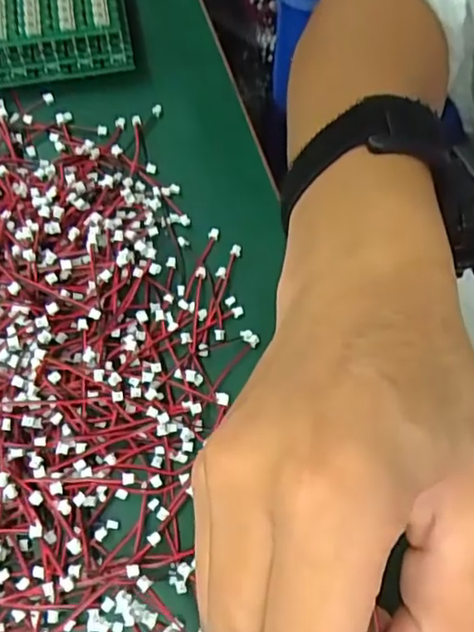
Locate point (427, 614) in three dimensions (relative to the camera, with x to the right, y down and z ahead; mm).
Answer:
(44, 69, 139)

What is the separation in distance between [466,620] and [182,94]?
0.284m

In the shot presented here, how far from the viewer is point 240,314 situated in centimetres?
27.7

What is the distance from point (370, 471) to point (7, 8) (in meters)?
0.312

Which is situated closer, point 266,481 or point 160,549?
point 266,481

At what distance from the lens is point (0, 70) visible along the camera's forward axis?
31.4 centimetres

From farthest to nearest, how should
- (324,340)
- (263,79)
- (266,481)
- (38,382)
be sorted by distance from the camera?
(263,79), (38,382), (324,340), (266,481)

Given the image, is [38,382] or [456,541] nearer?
[456,541]

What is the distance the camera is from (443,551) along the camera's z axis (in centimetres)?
14.0

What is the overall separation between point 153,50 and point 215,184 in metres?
0.090

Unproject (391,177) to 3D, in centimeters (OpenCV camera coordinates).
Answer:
(5.1, -4.5, 19.7)

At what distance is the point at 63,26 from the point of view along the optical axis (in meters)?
0.310

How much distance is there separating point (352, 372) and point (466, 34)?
0.686ft

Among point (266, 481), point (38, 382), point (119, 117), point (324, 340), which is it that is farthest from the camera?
point (119, 117)

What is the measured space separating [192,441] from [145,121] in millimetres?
176

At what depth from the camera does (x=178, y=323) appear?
27.3 centimetres

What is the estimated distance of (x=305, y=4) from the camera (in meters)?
0.476

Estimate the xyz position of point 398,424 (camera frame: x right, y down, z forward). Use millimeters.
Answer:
(35, 24, 130)

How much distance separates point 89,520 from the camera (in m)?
0.238

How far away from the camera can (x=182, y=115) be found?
0.325 m

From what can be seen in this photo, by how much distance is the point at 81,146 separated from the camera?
30.7 cm

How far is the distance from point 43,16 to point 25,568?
0.271m

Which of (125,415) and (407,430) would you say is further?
(125,415)
